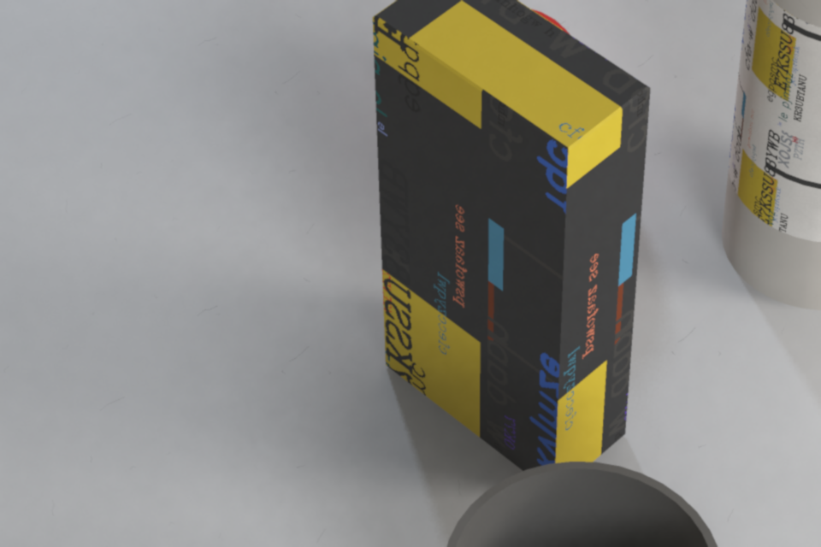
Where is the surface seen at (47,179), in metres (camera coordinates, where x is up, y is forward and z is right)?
(0.039, 1.103, -0.149)

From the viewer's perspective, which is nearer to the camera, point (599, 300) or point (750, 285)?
point (599, 300)

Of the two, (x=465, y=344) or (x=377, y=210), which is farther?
(x=377, y=210)

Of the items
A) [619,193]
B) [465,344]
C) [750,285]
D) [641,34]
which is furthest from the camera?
[641,34]

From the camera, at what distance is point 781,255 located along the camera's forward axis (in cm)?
103.4

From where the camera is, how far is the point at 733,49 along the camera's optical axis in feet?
3.758

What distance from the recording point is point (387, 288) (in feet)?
3.273

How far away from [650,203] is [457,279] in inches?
6.27

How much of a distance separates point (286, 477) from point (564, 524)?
0.421 ft

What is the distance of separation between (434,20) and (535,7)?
0.911 ft

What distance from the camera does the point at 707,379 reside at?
102.9 centimetres

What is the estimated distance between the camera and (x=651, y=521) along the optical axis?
0.907 m

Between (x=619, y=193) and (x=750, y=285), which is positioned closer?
(x=619, y=193)

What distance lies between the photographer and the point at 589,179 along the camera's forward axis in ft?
2.870

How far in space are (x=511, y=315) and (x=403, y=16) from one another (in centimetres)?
11.7

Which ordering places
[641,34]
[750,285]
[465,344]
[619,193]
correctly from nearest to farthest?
[619,193] < [465,344] < [750,285] < [641,34]

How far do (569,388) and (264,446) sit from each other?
0.129m

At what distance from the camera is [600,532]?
924 mm

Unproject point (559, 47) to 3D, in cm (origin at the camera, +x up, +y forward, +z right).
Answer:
(7.4, 88.3, 4.9)

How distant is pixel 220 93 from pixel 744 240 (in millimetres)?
236

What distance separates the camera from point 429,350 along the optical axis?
1.002 m

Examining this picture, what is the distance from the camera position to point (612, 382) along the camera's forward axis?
3.206 feet

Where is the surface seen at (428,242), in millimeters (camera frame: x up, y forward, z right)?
(11, 955, 6)
